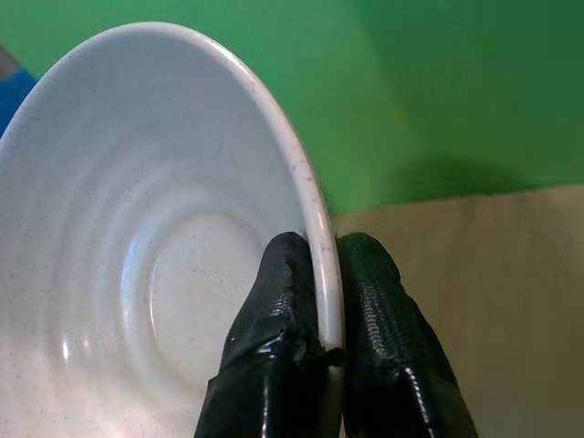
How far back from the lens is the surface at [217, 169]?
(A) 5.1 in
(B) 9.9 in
A
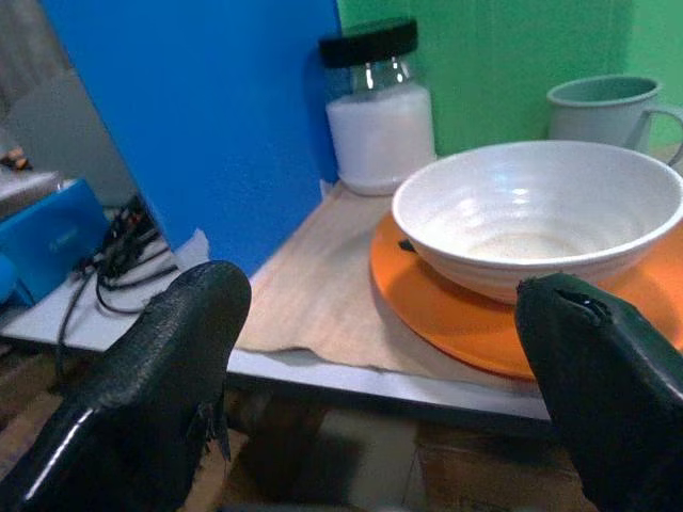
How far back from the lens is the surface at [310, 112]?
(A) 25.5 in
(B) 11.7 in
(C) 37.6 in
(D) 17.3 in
D
